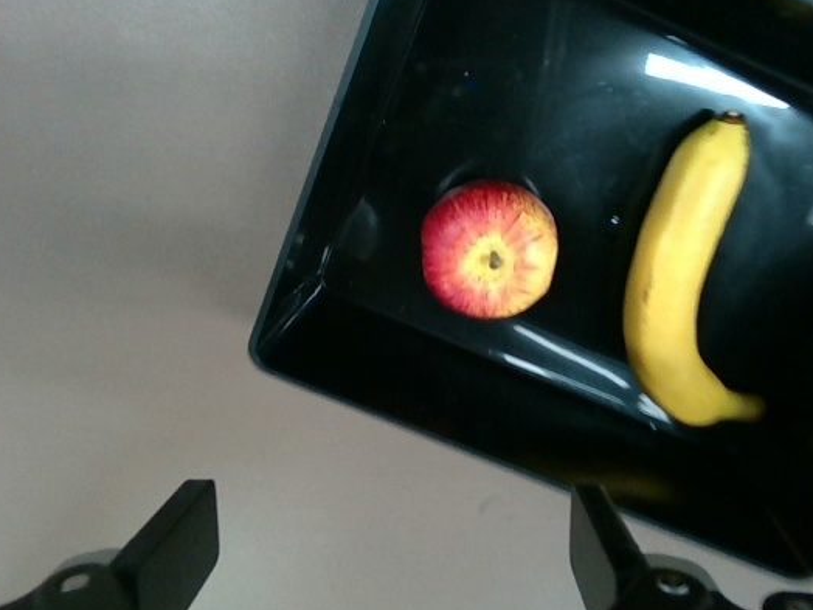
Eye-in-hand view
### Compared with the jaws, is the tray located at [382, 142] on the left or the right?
left

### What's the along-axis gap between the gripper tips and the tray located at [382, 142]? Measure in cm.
20.1 cm

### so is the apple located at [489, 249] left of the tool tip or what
no

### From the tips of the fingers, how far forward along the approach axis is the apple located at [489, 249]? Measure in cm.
14.3 cm

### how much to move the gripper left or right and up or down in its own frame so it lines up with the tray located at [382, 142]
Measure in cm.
left 1.9 cm, then up 13.1 cm

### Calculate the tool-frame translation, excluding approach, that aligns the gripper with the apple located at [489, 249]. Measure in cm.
right 3.9 cm, then up 6.9 cm

